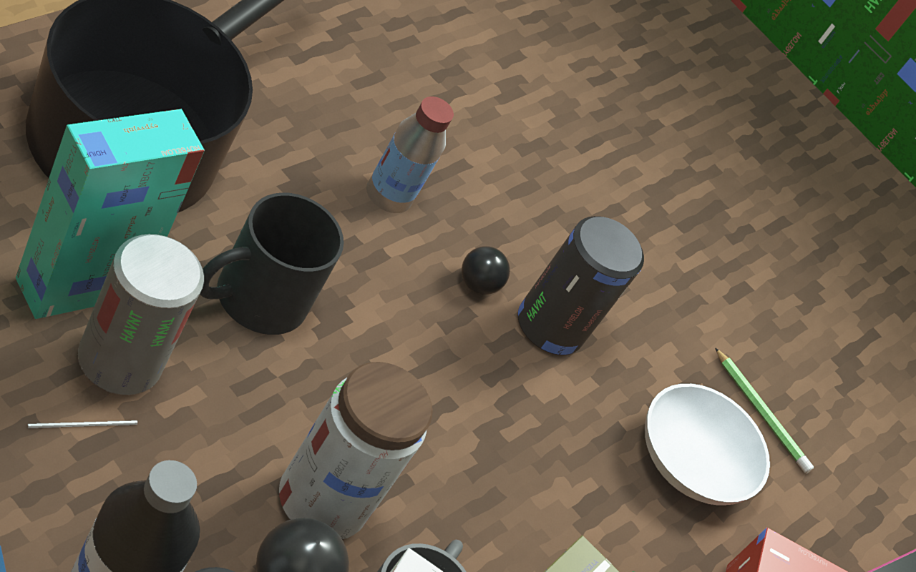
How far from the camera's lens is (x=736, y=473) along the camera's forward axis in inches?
57.80

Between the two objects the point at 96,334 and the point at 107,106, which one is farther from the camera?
the point at 107,106

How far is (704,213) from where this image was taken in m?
1.680

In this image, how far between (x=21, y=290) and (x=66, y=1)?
135.8cm

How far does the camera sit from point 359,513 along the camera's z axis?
1240 millimetres

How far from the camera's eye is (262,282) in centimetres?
132.0

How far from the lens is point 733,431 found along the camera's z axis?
1487mm

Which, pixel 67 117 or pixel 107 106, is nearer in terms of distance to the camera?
pixel 67 117

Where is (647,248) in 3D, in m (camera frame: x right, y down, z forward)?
(0.183, -0.036, 1.614)

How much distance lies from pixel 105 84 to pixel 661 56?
0.637 m

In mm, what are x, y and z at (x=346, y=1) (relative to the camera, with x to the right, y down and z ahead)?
(-110, -281, 1659)

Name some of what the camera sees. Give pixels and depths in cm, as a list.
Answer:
- bottle (410, 156): 145.3 cm
- pot (144, 74): 147.7 cm

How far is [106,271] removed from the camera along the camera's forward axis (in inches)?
50.38

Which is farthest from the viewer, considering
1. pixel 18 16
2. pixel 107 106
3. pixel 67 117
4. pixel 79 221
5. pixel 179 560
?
pixel 18 16

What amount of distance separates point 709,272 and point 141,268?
63.7 cm

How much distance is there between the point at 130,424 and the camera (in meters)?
1.260

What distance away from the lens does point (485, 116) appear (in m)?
1.637

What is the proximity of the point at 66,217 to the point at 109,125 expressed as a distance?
0.074 meters
